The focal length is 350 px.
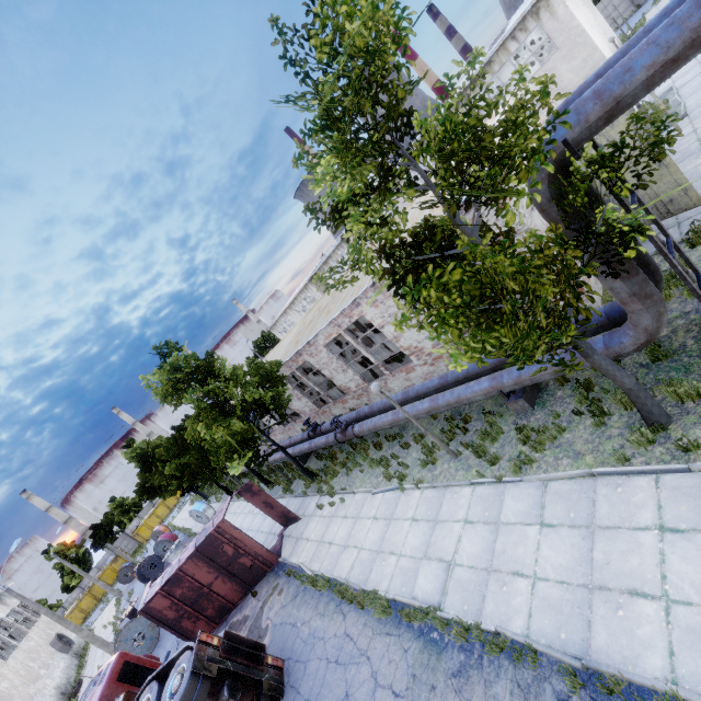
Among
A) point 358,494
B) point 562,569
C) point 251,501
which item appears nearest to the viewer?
point 562,569

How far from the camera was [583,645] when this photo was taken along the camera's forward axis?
5246 millimetres

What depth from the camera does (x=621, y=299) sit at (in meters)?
6.47

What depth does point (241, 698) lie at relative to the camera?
907 centimetres

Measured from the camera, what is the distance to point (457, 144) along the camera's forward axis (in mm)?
5121

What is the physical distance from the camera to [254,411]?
55.3 ft

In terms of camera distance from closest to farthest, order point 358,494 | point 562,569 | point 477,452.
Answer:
point 562,569 < point 477,452 < point 358,494

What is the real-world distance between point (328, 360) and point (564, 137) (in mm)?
14406

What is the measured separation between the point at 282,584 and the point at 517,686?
33.7ft

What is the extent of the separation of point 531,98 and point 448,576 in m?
8.92

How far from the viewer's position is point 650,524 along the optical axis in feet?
18.5

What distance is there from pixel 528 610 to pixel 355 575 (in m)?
5.66

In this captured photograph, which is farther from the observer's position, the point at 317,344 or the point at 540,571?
the point at 317,344

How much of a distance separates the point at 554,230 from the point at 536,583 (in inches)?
240

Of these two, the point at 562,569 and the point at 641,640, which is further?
the point at 562,569

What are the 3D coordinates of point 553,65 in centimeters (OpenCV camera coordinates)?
(1341, -1884, 2314)

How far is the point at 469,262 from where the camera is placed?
182 inches

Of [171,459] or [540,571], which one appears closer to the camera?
[540,571]

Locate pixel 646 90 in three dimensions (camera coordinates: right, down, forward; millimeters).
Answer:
(3877, -3404, 4586)

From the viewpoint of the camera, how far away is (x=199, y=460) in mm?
21172

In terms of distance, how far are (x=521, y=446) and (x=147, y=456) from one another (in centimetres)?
3941

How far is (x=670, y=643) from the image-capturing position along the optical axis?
457cm

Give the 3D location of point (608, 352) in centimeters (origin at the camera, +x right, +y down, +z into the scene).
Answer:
(536, 3, 728)
